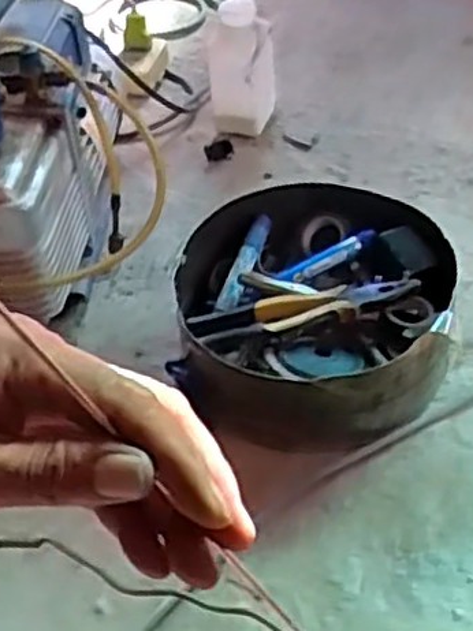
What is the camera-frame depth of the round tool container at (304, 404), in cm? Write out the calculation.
Opposite edges: (176, 316), (454, 316)
Physical size across the line of sight ≈ 24.4 cm
Apparent size = 454 − 176 = 278 px
Focal length ≈ 870 px
Distance from the camera = focal length × physical size / apparent size = 870 × 24.4 / 278 = 76.4 cm
